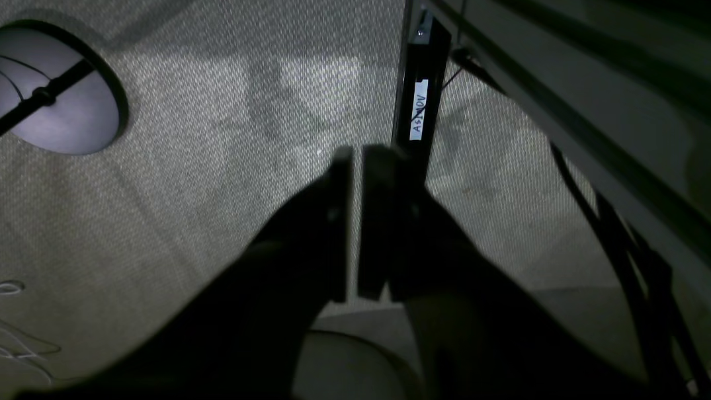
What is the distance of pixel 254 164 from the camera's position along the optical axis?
2.261 ft

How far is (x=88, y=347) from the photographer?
3.574 feet

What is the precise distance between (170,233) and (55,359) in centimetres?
75.0

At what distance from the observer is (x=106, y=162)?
0.69 meters

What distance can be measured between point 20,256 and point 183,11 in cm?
73.0

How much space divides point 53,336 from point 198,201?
0.74 metres

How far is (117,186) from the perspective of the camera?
72.6 centimetres

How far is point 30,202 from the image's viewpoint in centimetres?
75.0

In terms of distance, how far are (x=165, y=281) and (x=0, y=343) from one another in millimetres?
635

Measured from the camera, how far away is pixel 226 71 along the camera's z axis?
0.58 metres

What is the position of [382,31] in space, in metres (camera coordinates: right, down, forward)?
(0.041, -0.255, 0.538)

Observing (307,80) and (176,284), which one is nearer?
(307,80)

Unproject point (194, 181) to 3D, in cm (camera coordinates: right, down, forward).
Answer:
(-31.3, -3.6, 71.8)

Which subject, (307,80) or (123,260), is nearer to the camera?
(307,80)

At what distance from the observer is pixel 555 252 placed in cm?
79.9

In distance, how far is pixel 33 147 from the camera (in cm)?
67.1

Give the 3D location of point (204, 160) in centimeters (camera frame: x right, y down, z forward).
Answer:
(-28.3, -7.5, 68.7)

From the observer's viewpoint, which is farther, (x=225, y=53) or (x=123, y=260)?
(x=123, y=260)

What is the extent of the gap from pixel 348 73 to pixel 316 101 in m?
0.07

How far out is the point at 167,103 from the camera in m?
0.62

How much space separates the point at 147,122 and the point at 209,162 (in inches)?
4.72
